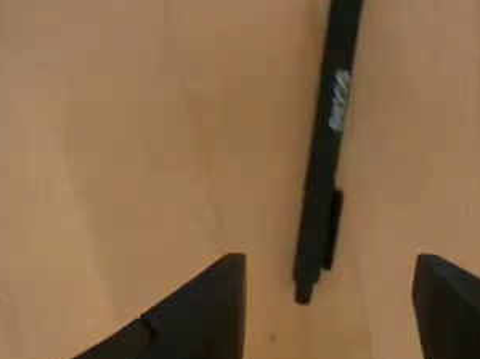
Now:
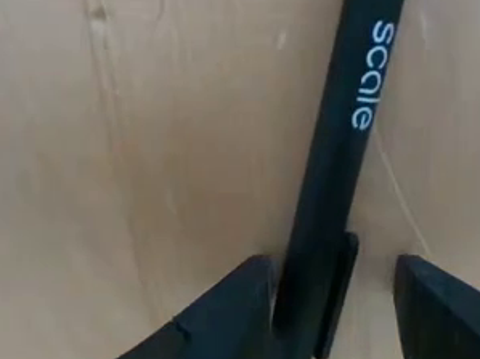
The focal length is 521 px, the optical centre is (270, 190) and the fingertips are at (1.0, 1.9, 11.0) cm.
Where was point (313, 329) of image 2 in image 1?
[320, 250]
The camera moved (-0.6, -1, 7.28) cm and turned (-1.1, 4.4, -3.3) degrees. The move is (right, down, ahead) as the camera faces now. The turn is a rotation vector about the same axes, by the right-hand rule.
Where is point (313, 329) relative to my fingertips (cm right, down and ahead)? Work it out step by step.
In image 1: (320, 250)
Lens distortion: small
Corrected for the turn = (320, 250) rotated by (1.1, -4.4, 3.3) degrees = (277, 241)
Shift in y = 241 - 329 = -88 px
Pixels from centre = 241 - 190 = 51 px
Depth = (focal length * move down - pixels from centre * move ahead) / shift = (521 * (-1) - 51 * 7.28) / (-88) = (-521 - 371.28) / (-88) = -892.28 / (-88) = 10.1 cm
Right of the camera = (x - centre x) * depth / focal length = (313 - 270) * 10.1 / 521 = 0.8 cm
Down from the camera = (y - centre y) * depth / focal length = (329 - 190) * 10.1 / 521 = 2.7 cm
From the fingertips = (right, down, depth) - fingertips = (0.8, 2.7, 10.1) - (1.0, 1.9, 11.0) = (-0.2, 0.8, -0.9) cm
Between the fingers? yes
